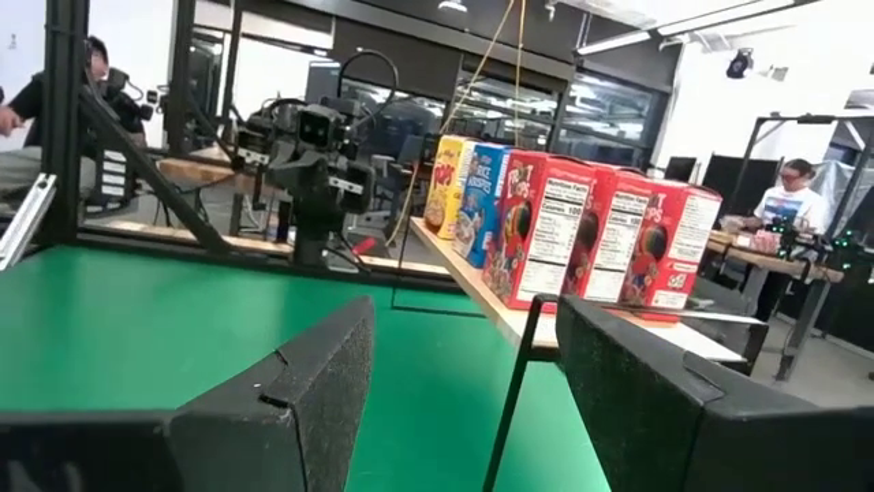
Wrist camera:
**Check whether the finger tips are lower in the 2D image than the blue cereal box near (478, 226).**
Yes

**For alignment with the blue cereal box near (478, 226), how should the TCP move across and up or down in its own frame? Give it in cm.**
Right: 4 centimeters and down: 9 centimeters

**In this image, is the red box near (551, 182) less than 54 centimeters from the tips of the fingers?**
Yes

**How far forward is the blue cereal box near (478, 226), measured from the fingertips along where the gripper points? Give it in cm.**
Around 35 centimeters

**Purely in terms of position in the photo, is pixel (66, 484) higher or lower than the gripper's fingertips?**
Lower

